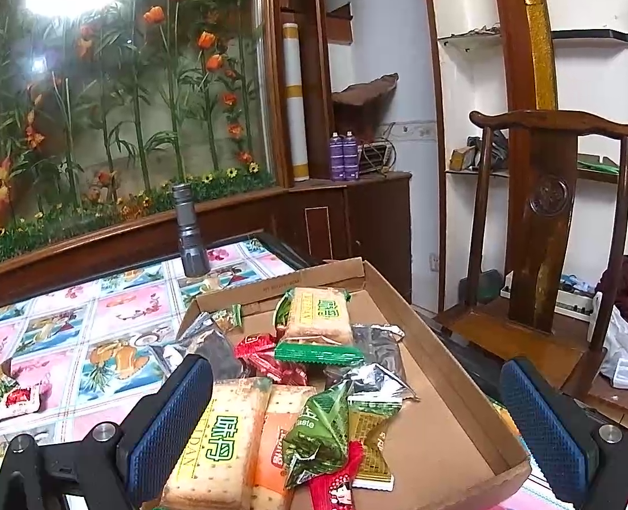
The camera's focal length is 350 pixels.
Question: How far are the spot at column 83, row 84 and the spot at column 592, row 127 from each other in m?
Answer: 1.611

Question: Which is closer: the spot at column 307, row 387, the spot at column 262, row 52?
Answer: spot at column 307, row 387

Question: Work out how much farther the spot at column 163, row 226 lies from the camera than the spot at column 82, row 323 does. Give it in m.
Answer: 0.850

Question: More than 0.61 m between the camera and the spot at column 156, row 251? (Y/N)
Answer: Y

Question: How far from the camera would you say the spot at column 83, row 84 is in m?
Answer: 1.021

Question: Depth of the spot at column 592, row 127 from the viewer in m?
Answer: 0.513

